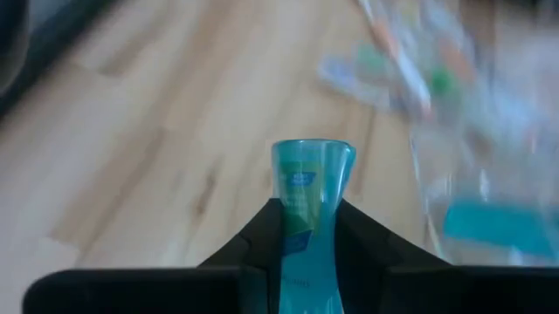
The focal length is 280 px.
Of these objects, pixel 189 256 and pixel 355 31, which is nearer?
pixel 189 256

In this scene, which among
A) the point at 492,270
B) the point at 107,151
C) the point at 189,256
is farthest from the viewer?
the point at 107,151

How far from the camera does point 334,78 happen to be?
24.0 centimetres

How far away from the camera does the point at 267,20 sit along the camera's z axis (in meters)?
0.259

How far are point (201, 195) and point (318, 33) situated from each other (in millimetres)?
182

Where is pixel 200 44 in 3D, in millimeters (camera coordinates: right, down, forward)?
(-68, -96, 236)

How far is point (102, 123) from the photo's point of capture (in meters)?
0.194

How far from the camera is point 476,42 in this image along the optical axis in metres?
0.288

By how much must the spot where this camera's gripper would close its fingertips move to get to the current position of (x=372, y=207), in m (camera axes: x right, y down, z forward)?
(0.053, 0.014, 0.086)

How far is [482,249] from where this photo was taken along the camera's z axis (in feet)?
0.633

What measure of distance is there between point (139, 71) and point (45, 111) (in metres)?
0.067

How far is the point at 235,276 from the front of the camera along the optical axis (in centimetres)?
3.6

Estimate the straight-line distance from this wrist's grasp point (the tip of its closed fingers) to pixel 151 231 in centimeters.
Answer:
10.9

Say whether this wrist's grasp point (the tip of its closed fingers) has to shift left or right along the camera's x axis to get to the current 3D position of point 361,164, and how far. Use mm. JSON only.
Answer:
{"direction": "right", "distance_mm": 49}

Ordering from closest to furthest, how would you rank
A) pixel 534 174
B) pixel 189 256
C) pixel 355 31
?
1. pixel 189 256
2. pixel 534 174
3. pixel 355 31

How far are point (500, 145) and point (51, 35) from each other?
360 millimetres

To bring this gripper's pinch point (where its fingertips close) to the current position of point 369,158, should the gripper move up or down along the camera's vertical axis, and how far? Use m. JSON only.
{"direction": "up", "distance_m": 0.020}

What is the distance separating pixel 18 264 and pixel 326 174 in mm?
176

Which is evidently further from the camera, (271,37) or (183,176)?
(271,37)

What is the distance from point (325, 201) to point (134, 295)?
65mm

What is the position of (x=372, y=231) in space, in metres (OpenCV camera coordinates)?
(0.025, 0.019, 0.076)

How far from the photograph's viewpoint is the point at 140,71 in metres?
0.216

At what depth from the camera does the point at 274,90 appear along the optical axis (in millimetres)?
227

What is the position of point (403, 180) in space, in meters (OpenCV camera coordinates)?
(0.090, 0.016, 0.208)

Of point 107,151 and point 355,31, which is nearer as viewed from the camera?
point 107,151

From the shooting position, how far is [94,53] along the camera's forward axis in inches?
8.54

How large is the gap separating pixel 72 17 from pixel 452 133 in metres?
0.315
